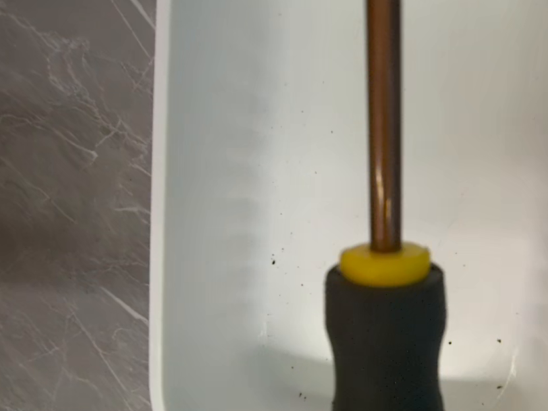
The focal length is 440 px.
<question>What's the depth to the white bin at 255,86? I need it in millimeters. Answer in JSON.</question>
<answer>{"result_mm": 230}</answer>
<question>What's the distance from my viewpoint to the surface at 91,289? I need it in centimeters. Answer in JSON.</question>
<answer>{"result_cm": 28.6}</answer>
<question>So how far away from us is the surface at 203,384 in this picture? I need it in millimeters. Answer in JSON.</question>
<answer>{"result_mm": 203}</answer>
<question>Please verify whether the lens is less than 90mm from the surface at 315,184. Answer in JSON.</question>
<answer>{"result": false}</answer>
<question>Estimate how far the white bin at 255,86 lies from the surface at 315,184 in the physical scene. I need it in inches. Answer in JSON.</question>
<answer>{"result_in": 2.0}</answer>
